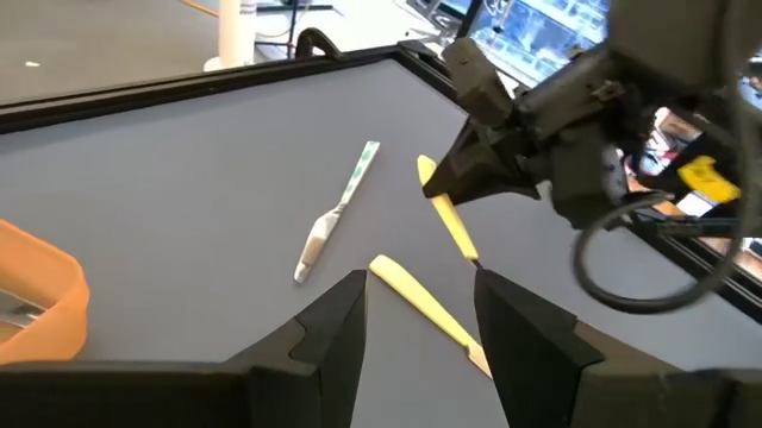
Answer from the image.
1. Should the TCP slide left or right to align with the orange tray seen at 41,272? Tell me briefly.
Going by the photo, left.
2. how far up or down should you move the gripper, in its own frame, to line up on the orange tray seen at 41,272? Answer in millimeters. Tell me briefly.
Move 51 mm down.
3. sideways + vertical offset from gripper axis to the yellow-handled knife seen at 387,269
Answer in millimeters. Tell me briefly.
Move 8 mm to the left and 107 mm down.
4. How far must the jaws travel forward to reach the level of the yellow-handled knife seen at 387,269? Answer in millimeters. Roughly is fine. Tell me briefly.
It's 215 mm.
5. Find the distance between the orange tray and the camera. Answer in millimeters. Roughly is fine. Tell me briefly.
I'd estimate 223 mm.
